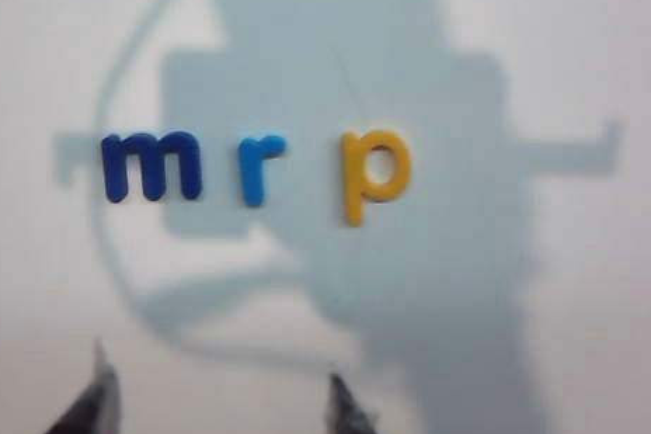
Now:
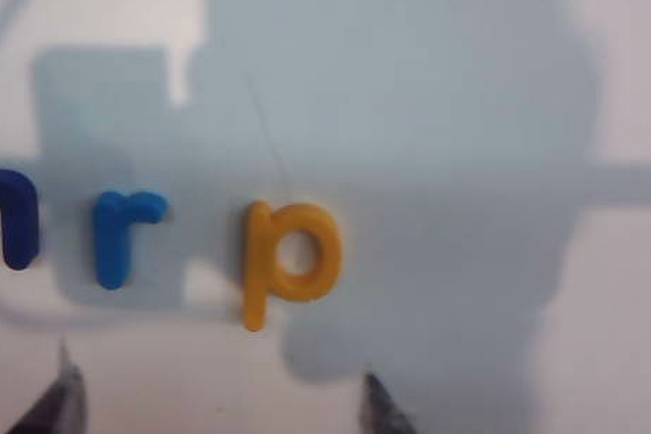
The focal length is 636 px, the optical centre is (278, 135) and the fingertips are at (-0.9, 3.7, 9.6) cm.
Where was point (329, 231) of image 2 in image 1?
[400, 143]
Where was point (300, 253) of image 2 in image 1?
[382, 164]
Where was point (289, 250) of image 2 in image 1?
[374, 162]
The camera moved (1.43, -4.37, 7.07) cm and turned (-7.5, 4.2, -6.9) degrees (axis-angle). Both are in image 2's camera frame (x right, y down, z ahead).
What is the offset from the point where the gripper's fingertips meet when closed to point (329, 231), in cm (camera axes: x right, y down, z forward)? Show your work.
Match in image 1: (400, 143)
Lens distortion: small
Corrected for the turn = (400, 143) rotated by (7.5, -4.2, 6.9) degrees = (356, 72)
Shift in y = 72 - 231 = -159 px
Pixels from centre = 72 - 135 = -63 px
Depth = (focal length * move down - pixels from centre * move ahead) / shift = (636 * (-4.37) - (-63) * 7.07) / (-159) = (-2779.32 - (-445.41)) / (-159) = -2333.91 / (-159) = 14.7 cm
Right of the camera = (x - centre x) * depth / focal length = (329 - 278) * 14.7 / 636 = 1.2 cm
Down from the camera = (y - centre y) * depth / focal length = (231 - 135) * 14.7 / 636 = 2.2 cm
From the fingertips = (right, down, depth) - fingertips = (1.2, 2.2, 14.7) - (-0.9, 3.7, 9.6) = (2.1, -1.5, 5.1) cm
Between the fingers? no
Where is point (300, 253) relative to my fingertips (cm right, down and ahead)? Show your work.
Match in image 1: (382, 164)
Lens distortion: small
Corrected for the turn = (382, 164) rotated by (7.5, -4.2, 6.9) degrees = (336, 90)
Shift in y = 90 - 253 = -163 px
Pixels from centre = 90 - 135 = -45 px
Depth = (focal length * move down - pixels from centre * move ahead) / shift = (636 * (-4.37) - (-45) * 7.07) / (-163) = (-2779.32 - (-318.15)) / (-163) = -2461.17 / (-163) = 15.1 cm
Right of the camera = (x - centre x) * depth / focal length = (300 - 278) * 15.1 / 636 = 0.5 cm
Down from the camera = (y - centre y) * depth / focal length = (253 - 135) * 15.1 / 636 = 2.8 cm
From the fingertips = (right, down, depth) - fingertips = (0.5, 2.8, 15.1) - (-0.9, 3.7, 9.6) = (1.4, -0.9, 5.5) cm
Between the fingers? no
